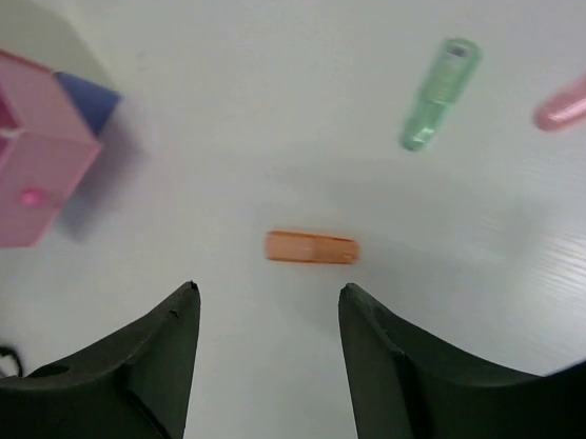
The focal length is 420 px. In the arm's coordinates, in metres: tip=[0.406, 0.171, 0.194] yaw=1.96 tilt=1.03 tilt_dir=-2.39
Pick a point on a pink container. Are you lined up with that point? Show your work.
Pink container: pixel (18, 146)
Going straight down, the gripper lands at: (406, 274)
Error right in the picture ≈ -0.270 m
Error up in the picture ≈ 0.106 m
Picture right, in the arm's axes = (cos(yaw), sin(yaw)) = (cos(1.96), sin(1.96)) = (-0.379, 0.925)
Picture up, in the arm's axes = (-sin(yaw), cos(yaw)) = (-0.925, -0.379)
Move = error right * picture right + error up * picture up = -0.270 * (-0.379, 0.925) + 0.106 * (-0.925, -0.379) = (0.004, -0.290) m
Target = tip + move = (0.406, 0.171) + (0.004, -0.290) = (0.410, -0.119) m
Distance to move = sqrt(0.004^2 + (-0.290)^2) = 0.290 m
Lined up (within 0.02 m)? 0.290 >= 0.02, so no
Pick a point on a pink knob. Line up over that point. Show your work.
Pink knob: pixel (34, 198)
Going straight down, the gripper lands at: (406, 274)
Error right in the picture ≈ -0.307 m
Error up in the picture ≈ 0.071 m
Picture right, in the arm's axes = (cos(yaw), sin(yaw)) = (cos(1.96), sin(1.96)) = (-0.379, 0.925)
Picture up, in the arm's axes = (-sin(yaw), cos(yaw)) = (-0.925, -0.379)
Move = error right * picture right + error up * picture up = -0.307 * (-0.379, 0.925) + 0.071 * (-0.925, -0.379) = (0.051, -0.311) m
Target = tip + move = (0.406, 0.171) + (0.051, -0.311) = (0.457, -0.140) m
Distance to move = sqrt(0.051^2 + (-0.311)^2) = 0.315 m
Lined up already (within 0.02 m)? 0.315 >= 0.02, so no
